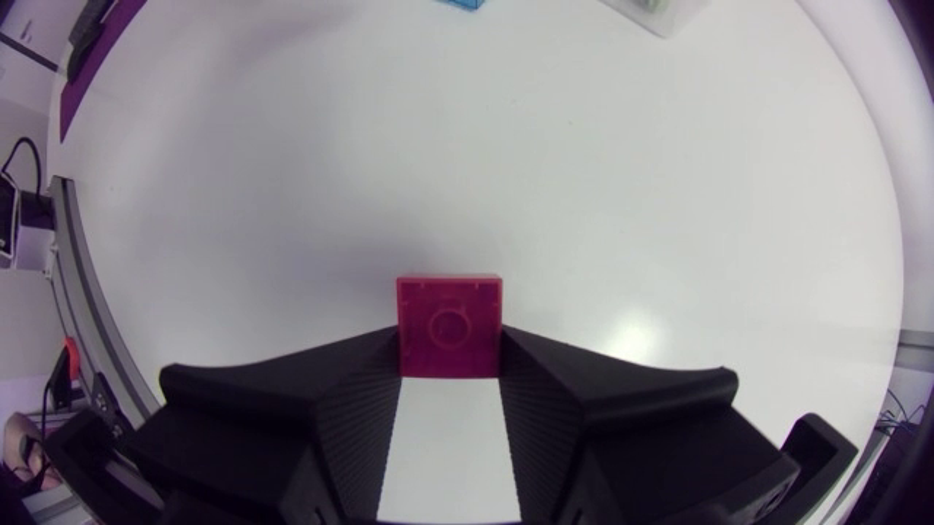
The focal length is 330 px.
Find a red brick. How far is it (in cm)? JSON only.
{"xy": [451, 324], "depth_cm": 9.5}
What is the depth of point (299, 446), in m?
0.036
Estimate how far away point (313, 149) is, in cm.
16.9
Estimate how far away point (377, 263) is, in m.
0.162
